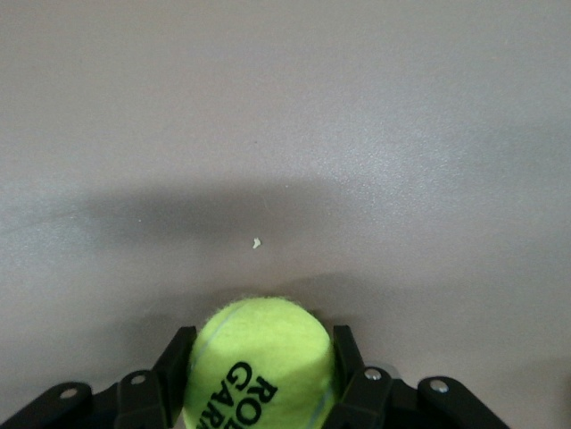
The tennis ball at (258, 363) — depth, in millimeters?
121 mm
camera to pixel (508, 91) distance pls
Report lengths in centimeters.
17.1 cm
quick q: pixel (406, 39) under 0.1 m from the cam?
no
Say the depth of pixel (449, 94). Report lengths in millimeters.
172 mm
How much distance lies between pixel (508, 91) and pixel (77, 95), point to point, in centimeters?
21.8 cm
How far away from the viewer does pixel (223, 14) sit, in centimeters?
17.1 cm
